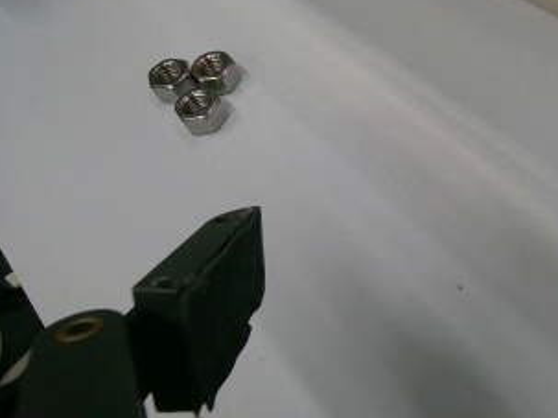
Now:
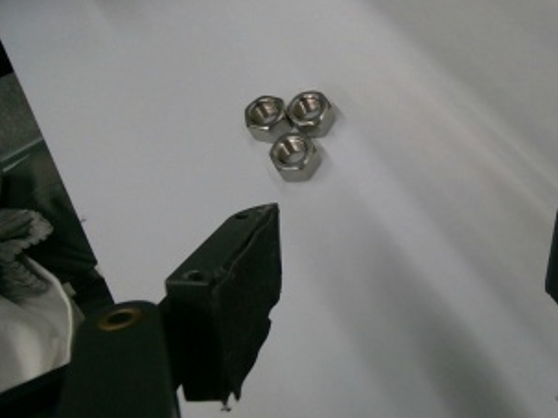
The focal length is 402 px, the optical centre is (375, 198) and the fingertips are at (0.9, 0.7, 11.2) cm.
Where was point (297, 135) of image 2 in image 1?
[202, 90]
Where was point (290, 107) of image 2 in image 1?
[194, 67]
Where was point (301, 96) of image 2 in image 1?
[204, 57]
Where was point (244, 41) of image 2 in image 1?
[148, 17]
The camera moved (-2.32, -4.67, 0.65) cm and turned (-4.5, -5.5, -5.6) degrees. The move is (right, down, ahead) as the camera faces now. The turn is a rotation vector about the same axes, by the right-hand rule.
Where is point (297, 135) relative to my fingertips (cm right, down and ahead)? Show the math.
Same point in image 1: (202, 90)
Lens distortion: small
Without the rotation = (202, 90) rotated by (4.5, 5.5, 5.6) degrees = (255, 45)
Disparity in y = 45 - 135 = -90 px
Pixels from centre = 45 - 198 = -153 px
Depth = (focal length * move down - pixels from centre * move ahead) / disparity = (402 * (-4.67) - (-153) * 0.65) / (-90) = (-1877.34 - (-99.45)) / (-90) = -1777.89 / (-90) = 19.8 cm
Right of the camera = (x - centre x) * depth / focal length = (297 - 375) * 19.8 / 402 = -3.8 cm
Down from the camera = (y - centre y) * depth / focal length = (135 - 198) * 19.8 / 402 = -3.1 cm
Offset = (right, down, depth) - fingertips = (-3.8, -3.1, 19.8) - (0.9, 0.7, 11.2) = (-4.7, -3.8, 8.6) cm
Would the fingertips close on that exact spot? no
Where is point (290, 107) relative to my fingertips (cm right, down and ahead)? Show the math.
Same point in image 1: (194, 67)
Lens distortion: small
Without the rotation = (194, 67) rotated by (4.5, 5.5, 5.6) degrees = (249, 21)
Disparity in y = 21 - 107 = -86 px
Pixels from centre = 21 - 198 = -177 px
Depth = (focal length * move down - pixels from centre * move ahead) / disparity = (402 * (-4.67) - (-177) * 0.65) / (-86) = (-1877.34 - (-115.05)) / (-86) = -1762.29 / (-86) = 20.5 cm
Right of the camera = (x - centre x) * depth / focal length = (290 - 375) * 20.5 / 402 = -4.3 cm
Down from the camera = (y - centre y) * depth / focal length = (107 - 198) * 20.5 / 402 = -4.6 cm
Offset = (right, down, depth) - fingertips = (-4.3, -4.6, 20.5) - (0.9, 0.7, 11.2) = (-5.2, -5.3, 9.3) cm
Would the fingertips close on that exact spot? no
